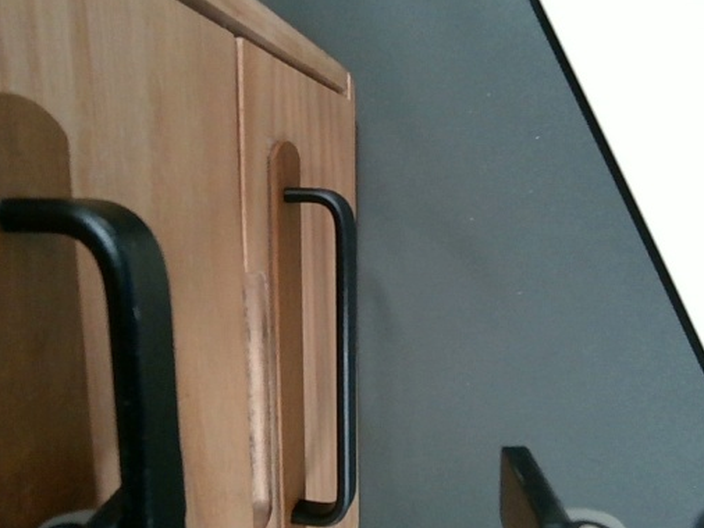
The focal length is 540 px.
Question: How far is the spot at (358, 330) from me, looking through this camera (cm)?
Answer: 39.7 cm.

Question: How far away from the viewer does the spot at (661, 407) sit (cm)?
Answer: 33.8 cm.

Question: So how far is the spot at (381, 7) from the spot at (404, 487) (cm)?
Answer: 34.4 cm.

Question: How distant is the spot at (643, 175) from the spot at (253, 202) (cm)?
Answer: 24.0 cm.

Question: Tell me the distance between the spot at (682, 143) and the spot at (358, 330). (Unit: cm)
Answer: 24.3 cm.

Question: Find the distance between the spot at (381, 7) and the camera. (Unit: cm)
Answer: 35.9 cm.

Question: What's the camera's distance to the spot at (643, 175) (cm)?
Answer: 32.1 cm.

